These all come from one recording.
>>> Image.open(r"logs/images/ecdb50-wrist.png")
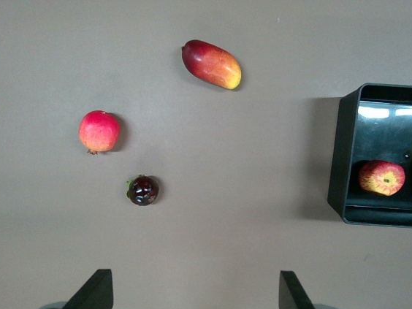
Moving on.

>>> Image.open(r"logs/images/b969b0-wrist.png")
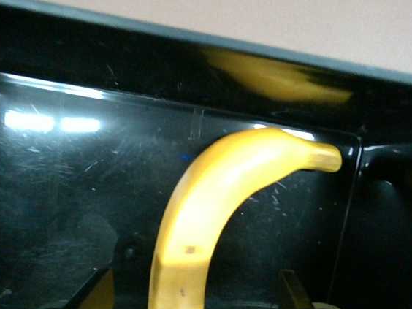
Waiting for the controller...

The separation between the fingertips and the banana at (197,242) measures 0.027 metres.
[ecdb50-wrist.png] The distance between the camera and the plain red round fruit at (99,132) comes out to 0.528 metres.
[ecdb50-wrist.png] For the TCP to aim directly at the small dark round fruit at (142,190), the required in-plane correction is 0.129 metres left and 0.003 metres up.
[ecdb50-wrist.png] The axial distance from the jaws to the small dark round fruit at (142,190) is 0.395 metres.
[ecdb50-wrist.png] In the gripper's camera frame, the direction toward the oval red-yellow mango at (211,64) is up.
